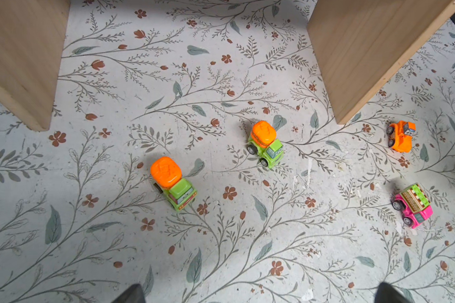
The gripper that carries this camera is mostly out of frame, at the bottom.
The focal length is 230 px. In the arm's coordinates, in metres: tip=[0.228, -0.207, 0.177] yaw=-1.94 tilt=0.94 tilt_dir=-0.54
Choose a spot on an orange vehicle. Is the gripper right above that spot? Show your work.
Orange vehicle: pixel (400, 131)
Going straight down, the gripper lands at: (221, 291)
Offset right in the image ≈ 0.260 m
Offset up in the image ≈ 0.201 m
Image right, in the arm's axes = (cos(yaw), sin(yaw)) = (cos(-1.94), sin(-1.94)) = (-0.361, -0.933)
Image up, in the arm's axes = (-sin(yaw), cos(yaw)) = (0.933, -0.361)
Move = offset right × image right + offset up × image up = 0.260 × (-0.361, -0.933) + 0.201 × (0.933, -0.361) = (0.094, -0.315) m
Goal = tip + move = (0.228, -0.207) + (0.094, -0.315) = (0.322, -0.522) m
Distance to move = √(0.094² + (-0.315)²) = 0.329 m
Lined up (within 0.02 m)? 0.329 ≥ 0.02, so no
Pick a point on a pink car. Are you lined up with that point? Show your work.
Pink car: pixel (412, 202)
Going straight down, the gripper lands at: (221, 291)
Offset right in the image ≈ 0.241 m
Offset up in the image ≈ 0.094 m
Image right, in the arm's axes = (cos(yaw), sin(yaw)) = (cos(-1.94), sin(-1.94)) = (-0.361, -0.933)
Image up, in the arm's axes = (-sin(yaw), cos(yaw)) = (0.933, -0.361)
Move = offset right × image right + offset up × image up = 0.241 × (-0.361, -0.933) + 0.094 × (0.933, -0.361) = (0.001, -0.259) m
Goal = tip + move = (0.228, -0.207) + (0.001, -0.259) = (0.229, -0.466) m
Distance to move = √(0.001² + (-0.259)²) = 0.259 m
Lined up (within 0.02 m)? 0.259 ≥ 0.02, so no
